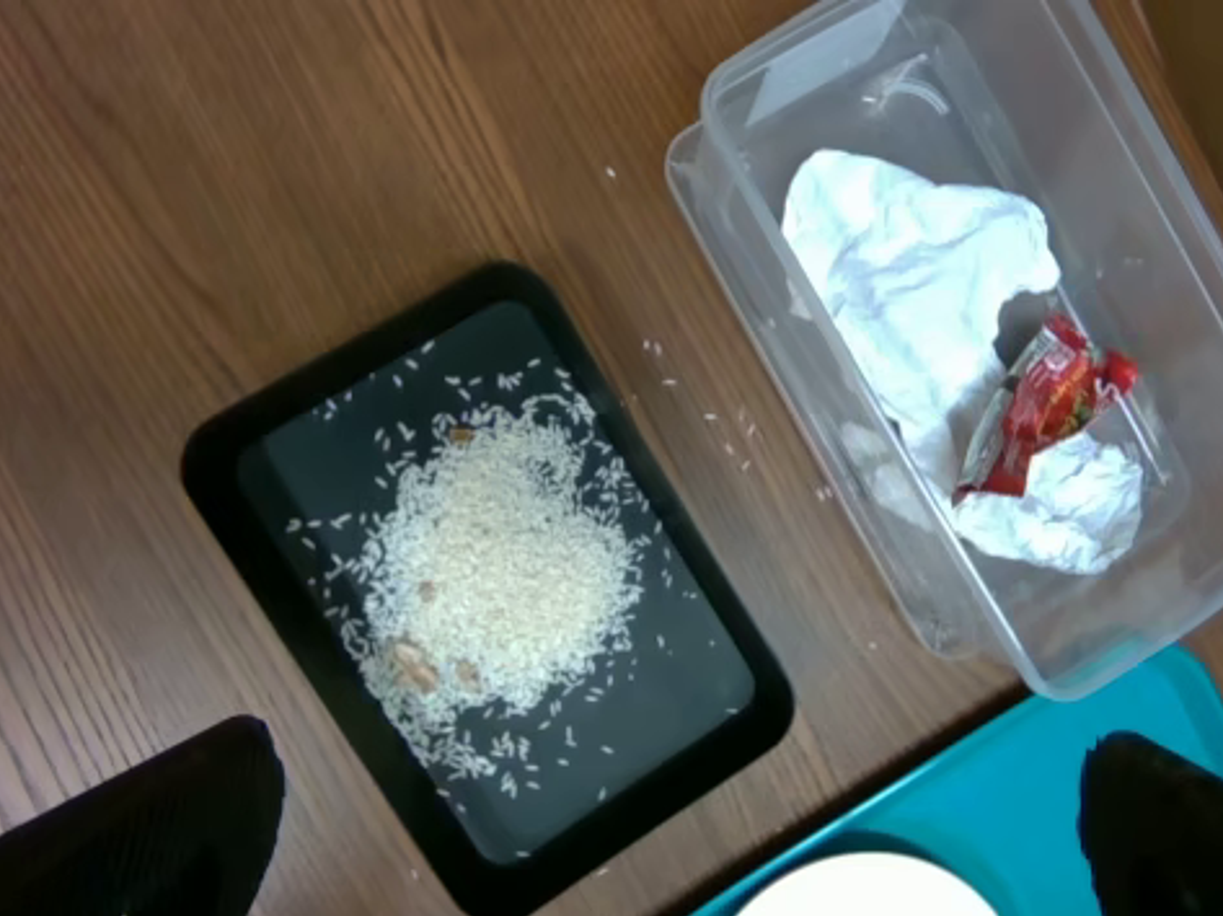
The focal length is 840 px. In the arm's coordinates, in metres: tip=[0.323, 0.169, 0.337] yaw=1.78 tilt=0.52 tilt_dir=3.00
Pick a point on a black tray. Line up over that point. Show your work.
Black tray: pixel (283, 461)
Where the gripper would land: (555, 556)
Error right in the image ≈ -0.132 m
Error up in the image ≈ 0.046 m
Image right, in the arm's axes = (cos(yaw), sin(yaw)) = (cos(1.78), sin(1.78)) = (-0.208, 0.978)
Image up, in the arm's axes = (-sin(yaw), cos(yaw)) = (-0.978, -0.208)
Move = error right × image right + error up × image up = -0.132 × (-0.208, 0.978) + 0.046 × (-0.978, -0.208) = (-0.018, -0.139) m
Goal = tip + move = (0.323, 0.169) + (-0.018, -0.139) = (0.305, 0.030) m
Length of the move = √((-0.018)² + (-0.139)²) = 0.140 m
Lined up before moving (within 0.02 m)? 0.140 ≥ 0.02, so no
